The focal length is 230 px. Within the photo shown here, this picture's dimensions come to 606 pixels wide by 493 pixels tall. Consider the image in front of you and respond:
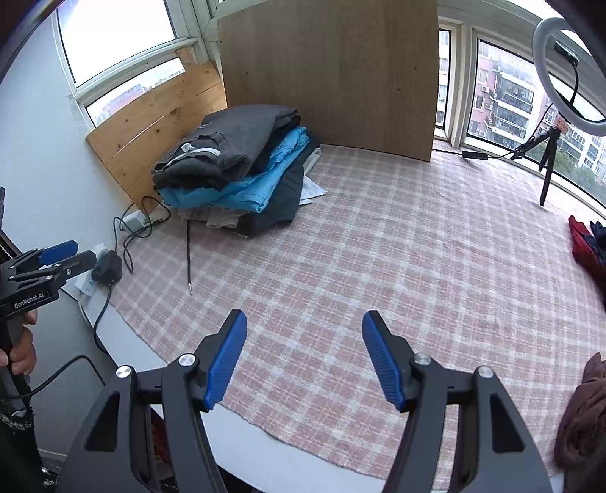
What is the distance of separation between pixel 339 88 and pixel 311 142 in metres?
0.145

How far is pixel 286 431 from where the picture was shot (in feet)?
0.672

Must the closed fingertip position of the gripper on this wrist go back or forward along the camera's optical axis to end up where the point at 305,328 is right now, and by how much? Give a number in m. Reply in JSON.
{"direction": "forward", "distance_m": 0.150}

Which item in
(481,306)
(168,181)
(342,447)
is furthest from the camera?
(168,181)

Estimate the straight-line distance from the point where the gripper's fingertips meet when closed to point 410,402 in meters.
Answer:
0.079

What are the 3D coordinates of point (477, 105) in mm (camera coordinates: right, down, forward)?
(435, -370, 375)

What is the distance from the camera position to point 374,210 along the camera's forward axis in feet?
1.263

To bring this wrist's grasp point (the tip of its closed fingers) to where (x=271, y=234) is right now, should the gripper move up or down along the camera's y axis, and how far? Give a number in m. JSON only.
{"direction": "up", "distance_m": 0.065}

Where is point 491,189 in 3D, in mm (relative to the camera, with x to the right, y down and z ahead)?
(417, -141, 381)

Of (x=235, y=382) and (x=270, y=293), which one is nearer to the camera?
(x=235, y=382)

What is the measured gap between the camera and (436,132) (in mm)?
504

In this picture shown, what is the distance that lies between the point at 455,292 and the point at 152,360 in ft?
1.482

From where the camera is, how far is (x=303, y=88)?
0.450m

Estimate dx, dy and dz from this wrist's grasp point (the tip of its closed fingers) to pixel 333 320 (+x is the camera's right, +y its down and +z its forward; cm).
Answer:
(3.5, 4.7, 15.0)

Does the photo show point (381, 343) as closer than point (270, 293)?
Yes

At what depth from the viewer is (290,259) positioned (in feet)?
1.138

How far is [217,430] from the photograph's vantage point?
210 mm

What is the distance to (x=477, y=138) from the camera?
455 millimetres

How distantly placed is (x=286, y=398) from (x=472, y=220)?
0.410m

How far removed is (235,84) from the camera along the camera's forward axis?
1.645ft

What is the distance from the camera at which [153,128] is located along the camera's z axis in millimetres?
434

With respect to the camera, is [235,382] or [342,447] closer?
[342,447]

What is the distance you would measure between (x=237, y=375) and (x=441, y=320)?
0.873ft

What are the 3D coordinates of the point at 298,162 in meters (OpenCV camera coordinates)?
(-0.011, -0.167, 0.412)

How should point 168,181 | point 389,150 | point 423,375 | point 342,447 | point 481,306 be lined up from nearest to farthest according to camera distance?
1. point 423,375
2. point 342,447
3. point 481,306
4. point 168,181
5. point 389,150

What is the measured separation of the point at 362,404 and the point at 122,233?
61.0cm

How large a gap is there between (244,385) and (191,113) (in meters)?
0.665
